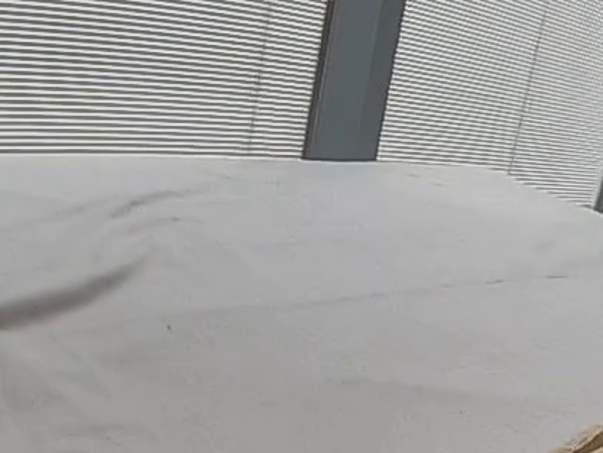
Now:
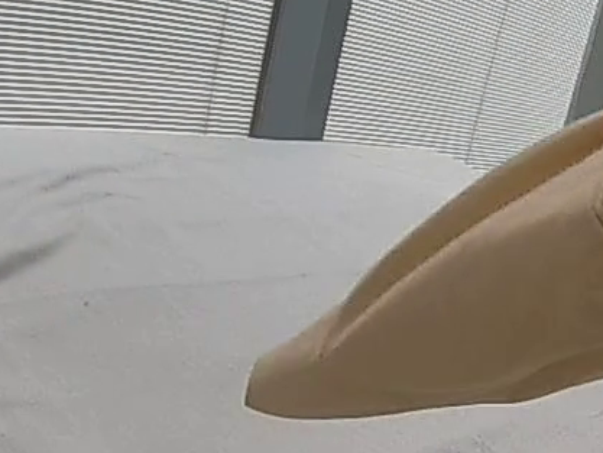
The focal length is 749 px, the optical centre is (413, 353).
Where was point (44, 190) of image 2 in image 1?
[112, 216]
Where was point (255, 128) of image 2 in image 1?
[308, 149]
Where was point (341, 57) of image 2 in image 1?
[392, 76]
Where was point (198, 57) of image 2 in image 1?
[243, 77]
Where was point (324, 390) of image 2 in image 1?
moved
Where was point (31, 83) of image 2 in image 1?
[88, 111]
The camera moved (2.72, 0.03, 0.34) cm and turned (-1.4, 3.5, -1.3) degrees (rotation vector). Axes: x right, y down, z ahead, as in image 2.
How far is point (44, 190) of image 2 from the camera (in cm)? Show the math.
Same point in image 1: (112, 216)
Lens distortion: too large to triangulate
Depth ~ 77.7 cm
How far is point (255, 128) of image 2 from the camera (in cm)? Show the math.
Same point in image 1: (308, 149)
Lens distortion: too large to triangulate
Depth ~ 155.6 cm
